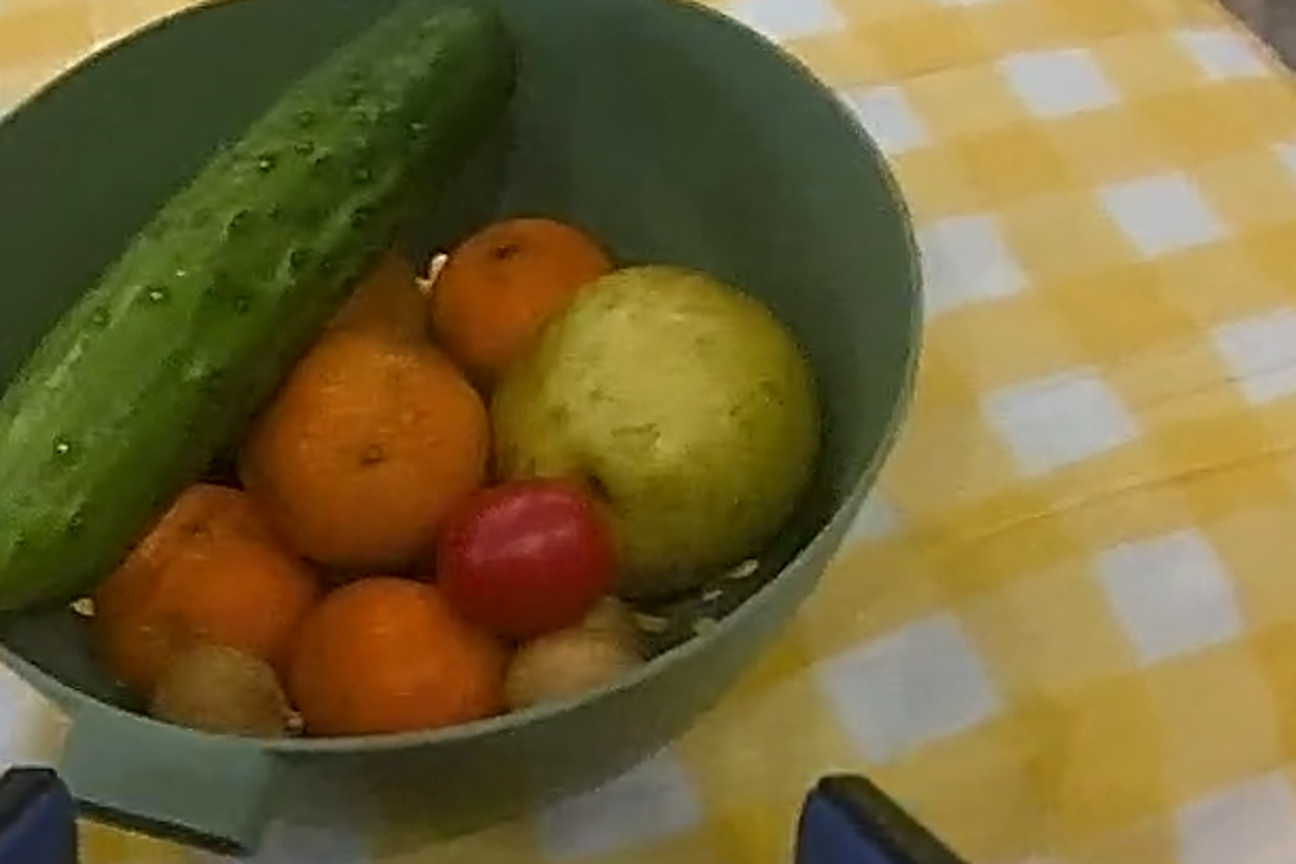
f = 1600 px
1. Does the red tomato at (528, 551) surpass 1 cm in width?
Yep
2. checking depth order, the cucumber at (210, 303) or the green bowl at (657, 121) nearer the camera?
The cucumber
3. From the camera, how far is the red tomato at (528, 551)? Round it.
Around 27 cm
